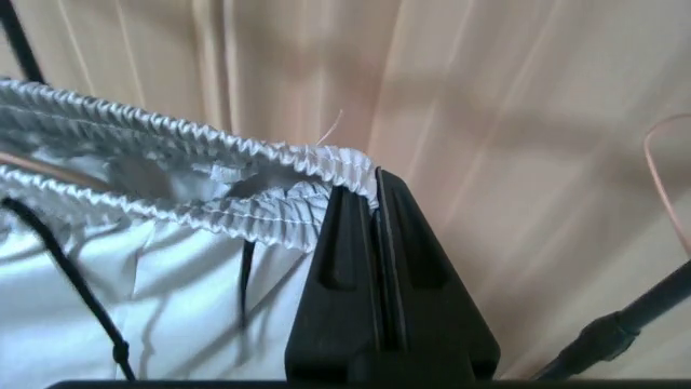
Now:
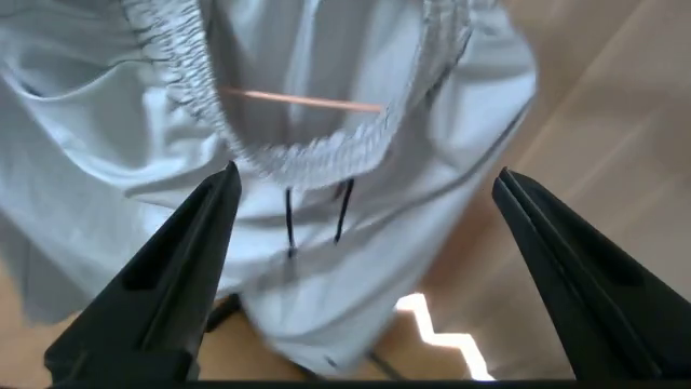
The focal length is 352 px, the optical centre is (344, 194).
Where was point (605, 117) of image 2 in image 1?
[395, 109]
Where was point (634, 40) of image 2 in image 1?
[384, 39]
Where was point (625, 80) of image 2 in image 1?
[395, 74]
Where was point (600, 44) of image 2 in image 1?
[361, 48]
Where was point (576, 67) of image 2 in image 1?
[352, 72]
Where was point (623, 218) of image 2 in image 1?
[449, 191]
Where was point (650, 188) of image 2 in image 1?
[455, 160]
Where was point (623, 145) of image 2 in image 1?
[420, 129]
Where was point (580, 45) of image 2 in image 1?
[346, 52]
